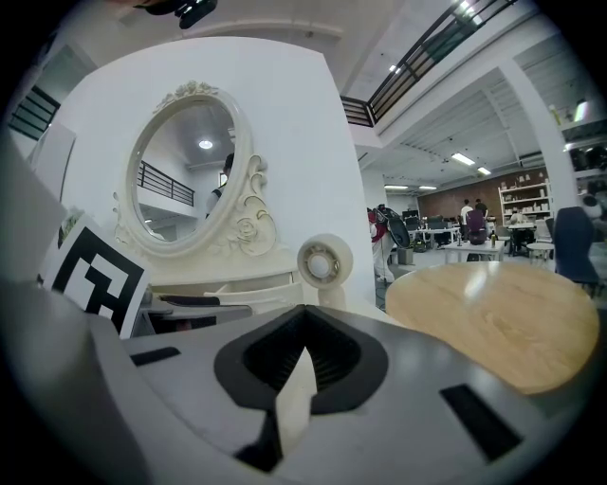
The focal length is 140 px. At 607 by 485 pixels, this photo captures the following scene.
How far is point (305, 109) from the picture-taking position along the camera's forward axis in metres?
0.47

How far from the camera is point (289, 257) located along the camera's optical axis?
42.9 cm

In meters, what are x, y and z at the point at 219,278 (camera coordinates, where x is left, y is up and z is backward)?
(0.184, -0.087, -0.268)

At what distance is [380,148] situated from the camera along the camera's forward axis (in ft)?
7.82

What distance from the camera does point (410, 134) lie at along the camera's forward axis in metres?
1.83

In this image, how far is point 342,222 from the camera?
19.63 inches

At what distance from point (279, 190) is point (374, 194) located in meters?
4.20

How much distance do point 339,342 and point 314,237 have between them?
0.422ft

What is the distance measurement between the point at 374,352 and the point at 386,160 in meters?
4.24

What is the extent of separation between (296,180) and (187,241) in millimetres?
391

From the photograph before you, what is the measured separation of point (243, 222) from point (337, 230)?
30.5 centimetres

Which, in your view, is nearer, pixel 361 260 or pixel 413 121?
pixel 361 260

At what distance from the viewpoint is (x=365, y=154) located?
274.1 centimetres

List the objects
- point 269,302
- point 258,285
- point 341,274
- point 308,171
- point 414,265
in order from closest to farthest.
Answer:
point 341,274, point 269,302, point 258,285, point 308,171, point 414,265

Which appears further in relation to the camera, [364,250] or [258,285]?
[364,250]

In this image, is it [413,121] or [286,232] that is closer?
[286,232]

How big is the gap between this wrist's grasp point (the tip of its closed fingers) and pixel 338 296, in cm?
9.6

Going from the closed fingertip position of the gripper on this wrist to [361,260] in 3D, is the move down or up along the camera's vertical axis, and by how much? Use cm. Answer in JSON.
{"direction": "down", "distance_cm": 3.9}

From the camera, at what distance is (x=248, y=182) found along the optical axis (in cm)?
40.0

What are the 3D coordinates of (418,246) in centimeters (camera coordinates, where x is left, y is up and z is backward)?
(-404.8, -35.9, -439.5)

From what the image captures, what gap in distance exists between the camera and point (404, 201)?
14.853 feet

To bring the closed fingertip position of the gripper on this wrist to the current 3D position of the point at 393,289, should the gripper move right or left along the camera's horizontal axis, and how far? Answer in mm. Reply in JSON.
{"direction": "right", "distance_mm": 276}

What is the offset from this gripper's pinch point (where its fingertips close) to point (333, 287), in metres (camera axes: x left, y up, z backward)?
(-0.041, -0.012, -0.068)

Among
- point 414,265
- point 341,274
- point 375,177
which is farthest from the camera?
point 375,177

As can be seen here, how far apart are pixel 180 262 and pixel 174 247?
0.05 metres

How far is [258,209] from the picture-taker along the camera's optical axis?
40.7 cm

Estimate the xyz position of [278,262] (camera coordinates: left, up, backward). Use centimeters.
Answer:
(8.5, -7.8, -41.9)
